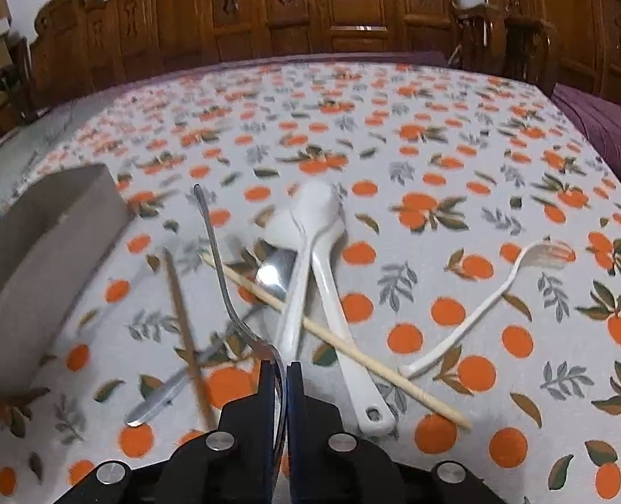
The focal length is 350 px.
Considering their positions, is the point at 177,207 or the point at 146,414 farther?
the point at 177,207

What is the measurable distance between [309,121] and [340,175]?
0.127 m

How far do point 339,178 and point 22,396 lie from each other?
0.968 ft

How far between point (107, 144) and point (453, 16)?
1.081 m

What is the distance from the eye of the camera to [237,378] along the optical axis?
0.547 feet

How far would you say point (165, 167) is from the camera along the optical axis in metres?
0.342

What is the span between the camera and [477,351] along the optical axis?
165 mm

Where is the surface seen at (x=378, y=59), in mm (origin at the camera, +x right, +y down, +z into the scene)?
(225, -610, 972)

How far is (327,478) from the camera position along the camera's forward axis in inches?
2.69

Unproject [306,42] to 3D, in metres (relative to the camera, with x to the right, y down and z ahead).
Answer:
(0.001, -0.753, 1.088)

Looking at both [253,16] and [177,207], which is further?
[253,16]

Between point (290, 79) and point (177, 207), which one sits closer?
point (177, 207)

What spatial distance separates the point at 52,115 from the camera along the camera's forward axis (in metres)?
1.258

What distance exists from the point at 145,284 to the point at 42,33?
81.23 inches

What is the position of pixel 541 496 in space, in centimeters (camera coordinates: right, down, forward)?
(11.1, 10.7, 10.4)

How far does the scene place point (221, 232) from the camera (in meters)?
0.251

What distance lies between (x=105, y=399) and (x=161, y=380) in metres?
0.038

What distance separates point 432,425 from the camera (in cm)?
14.0

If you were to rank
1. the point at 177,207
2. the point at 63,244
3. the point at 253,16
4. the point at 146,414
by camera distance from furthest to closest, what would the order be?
the point at 253,16 → the point at 177,207 → the point at 63,244 → the point at 146,414

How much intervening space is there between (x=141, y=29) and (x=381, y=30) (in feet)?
3.238

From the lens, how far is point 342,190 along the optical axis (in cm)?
27.5

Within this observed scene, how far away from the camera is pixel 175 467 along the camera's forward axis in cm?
6.3

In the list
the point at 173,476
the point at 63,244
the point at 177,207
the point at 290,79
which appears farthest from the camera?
the point at 290,79
